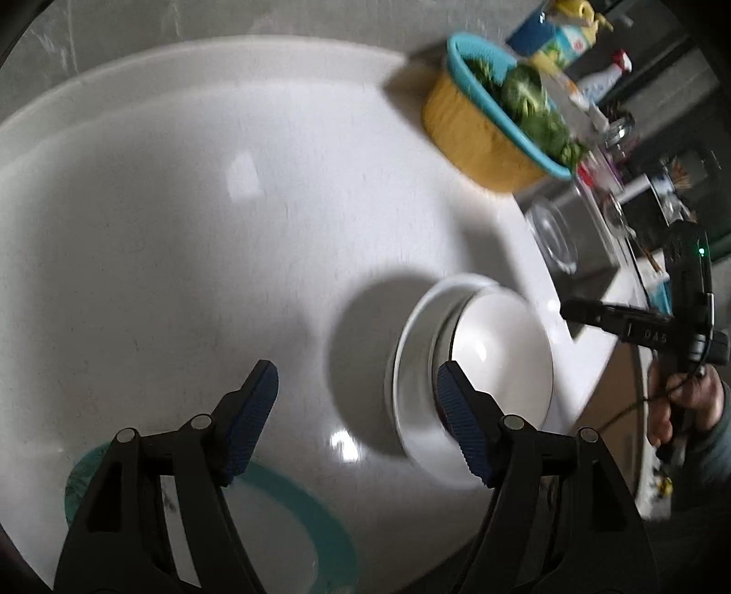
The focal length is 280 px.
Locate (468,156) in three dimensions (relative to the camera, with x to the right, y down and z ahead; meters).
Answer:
(0.166, -0.211, 0.366)

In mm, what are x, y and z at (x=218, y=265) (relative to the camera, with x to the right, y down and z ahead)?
(-121, -27, 223)

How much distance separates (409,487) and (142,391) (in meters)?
0.256

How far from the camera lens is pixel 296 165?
11.16 inches

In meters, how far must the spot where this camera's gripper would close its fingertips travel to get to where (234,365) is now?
0.126

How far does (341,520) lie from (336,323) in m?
0.186

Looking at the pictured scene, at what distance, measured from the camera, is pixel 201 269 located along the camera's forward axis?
0.215m

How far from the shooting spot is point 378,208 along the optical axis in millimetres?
310

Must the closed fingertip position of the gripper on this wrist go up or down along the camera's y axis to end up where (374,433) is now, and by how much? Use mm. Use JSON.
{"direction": "down", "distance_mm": 90}

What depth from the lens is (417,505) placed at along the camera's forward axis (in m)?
0.226

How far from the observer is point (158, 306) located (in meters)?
0.191

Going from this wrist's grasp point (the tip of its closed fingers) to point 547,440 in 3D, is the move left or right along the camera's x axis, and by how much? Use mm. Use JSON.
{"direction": "right", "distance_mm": 59}

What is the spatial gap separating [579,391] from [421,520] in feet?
1.291

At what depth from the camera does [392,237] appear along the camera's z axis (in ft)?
1.000

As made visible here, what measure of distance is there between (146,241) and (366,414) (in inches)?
9.99

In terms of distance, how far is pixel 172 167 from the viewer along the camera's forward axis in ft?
0.737

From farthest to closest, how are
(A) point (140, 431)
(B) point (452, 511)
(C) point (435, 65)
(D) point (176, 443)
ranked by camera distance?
1. (C) point (435, 65)
2. (B) point (452, 511)
3. (A) point (140, 431)
4. (D) point (176, 443)

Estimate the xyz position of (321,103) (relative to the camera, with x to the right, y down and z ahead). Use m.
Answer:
(-0.052, -0.273, 0.329)

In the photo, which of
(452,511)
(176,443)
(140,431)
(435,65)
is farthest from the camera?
(435,65)

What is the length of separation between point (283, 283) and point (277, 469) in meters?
0.159

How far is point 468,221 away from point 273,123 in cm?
29.2

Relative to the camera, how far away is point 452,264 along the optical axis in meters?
0.331

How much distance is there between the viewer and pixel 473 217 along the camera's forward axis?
1.243 feet

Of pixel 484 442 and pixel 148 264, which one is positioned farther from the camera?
pixel 148 264

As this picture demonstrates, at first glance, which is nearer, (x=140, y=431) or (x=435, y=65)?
(x=140, y=431)

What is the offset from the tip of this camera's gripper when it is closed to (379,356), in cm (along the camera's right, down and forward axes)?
(2.0, 2.1, 12.8)

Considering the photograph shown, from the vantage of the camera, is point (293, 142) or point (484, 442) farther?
point (293, 142)
